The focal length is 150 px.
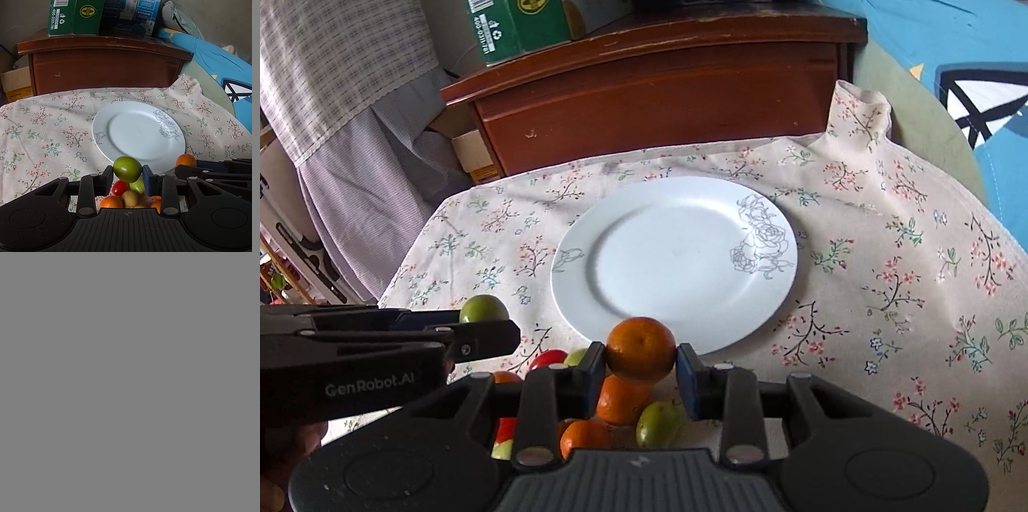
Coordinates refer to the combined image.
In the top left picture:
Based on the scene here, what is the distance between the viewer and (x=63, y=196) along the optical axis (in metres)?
0.072

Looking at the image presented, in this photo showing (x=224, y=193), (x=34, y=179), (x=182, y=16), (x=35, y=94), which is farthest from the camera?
(x=182, y=16)

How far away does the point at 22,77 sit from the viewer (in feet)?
1.205

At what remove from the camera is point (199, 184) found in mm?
83

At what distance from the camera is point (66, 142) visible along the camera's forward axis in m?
0.259

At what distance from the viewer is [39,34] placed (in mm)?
298

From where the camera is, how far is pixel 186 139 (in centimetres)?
32.7

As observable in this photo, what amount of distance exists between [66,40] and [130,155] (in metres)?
0.272

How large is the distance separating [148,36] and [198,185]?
0.546m

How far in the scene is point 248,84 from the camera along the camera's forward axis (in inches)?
9.78

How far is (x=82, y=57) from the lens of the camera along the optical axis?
12.07 inches

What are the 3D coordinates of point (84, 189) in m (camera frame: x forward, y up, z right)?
(0.081, -0.039, -0.025)

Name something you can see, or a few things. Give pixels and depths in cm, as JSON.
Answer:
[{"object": "cherry tomato", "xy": [119, 187], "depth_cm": 20.3}, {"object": "floral tablecloth", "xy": [37, 132], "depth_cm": 26.4}, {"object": "brown wooden cabinet", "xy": [105, 65], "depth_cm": 34.6}, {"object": "round green fruit", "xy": [127, 169], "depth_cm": 13.7}, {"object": "blue cushion", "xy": [240, 85], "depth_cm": 26.8}, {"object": "white plate", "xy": [138, 132], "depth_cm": 31.4}]

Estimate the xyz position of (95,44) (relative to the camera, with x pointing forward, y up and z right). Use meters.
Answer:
(0.283, 0.184, -0.067)

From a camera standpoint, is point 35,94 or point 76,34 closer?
point 76,34

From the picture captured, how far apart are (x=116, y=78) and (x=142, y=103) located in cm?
10.1

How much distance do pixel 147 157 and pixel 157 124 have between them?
0.344 feet
